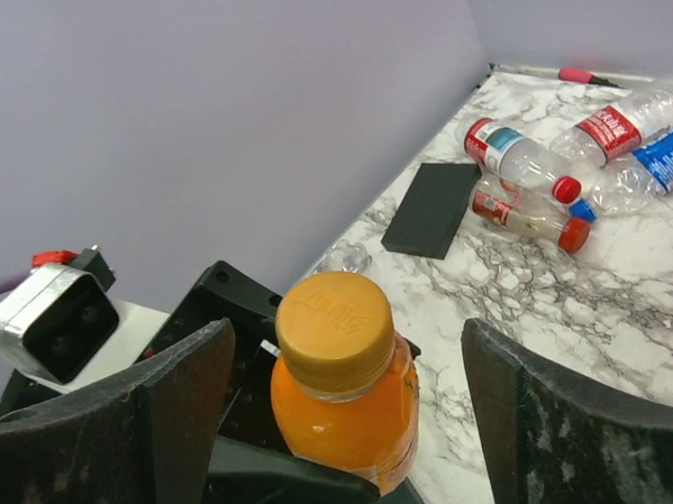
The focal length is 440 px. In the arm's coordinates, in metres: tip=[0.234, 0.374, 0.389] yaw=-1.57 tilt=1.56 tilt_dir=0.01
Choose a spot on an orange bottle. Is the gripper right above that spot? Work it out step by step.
Orange bottle: pixel (345, 387)
Where the gripper would land: (345, 330)
Error right in the picture: about -0.003 m
Error up in the picture: about -0.017 m
Picture right, in the arm's axes = (cos(yaw), sin(yaw)) = (cos(-1.57), sin(-1.57)) = (0.001, -1.000)
Picture up, in the arm's axes = (-sin(yaw), cos(yaw)) = (1.000, 0.001)
Move = error right * picture right + error up * picture up = -0.003 * (0.001, -1.000) + (-0.017) * (1.000, 0.001) = (-0.017, 0.003) m
Goal = tip + move = (0.234, 0.374) + (-0.017, 0.003) = (0.217, 0.377) m
Distance to move = sqrt((-0.017)^2 + 0.003^2) = 0.017 m
Lined up (within 0.02 m)? 0.017 < 0.02, so yes
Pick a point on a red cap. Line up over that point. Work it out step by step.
Red cap: pixel (573, 238)
Where the gripper would land: (345, 330)
Error right in the picture: about 0.114 m
Error up in the picture: about 0.272 m
Picture right, in the arm's axes = (cos(yaw), sin(yaw)) = (cos(-1.57), sin(-1.57)) = (0.001, -1.000)
Picture up, in the arm's axes = (-sin(yaw), cos(yaw)) = (1.000, 0.001)
Move = error right * picture right + error up * picture up = 0.114 * (0.001, -1.000) + 0.272 * (1.000, 0.001) = (0.272, -0.114) m
Goal = tip + move = (0.234, 0.374) + (0.272, -0.114) = (0.506, 0.260) m
Distance to move = sqrt(0.272^2 + (-0.114)^2) = 0.295 m
Lined up already (within 0.02 m)? 0.295 >= 0.02, so no
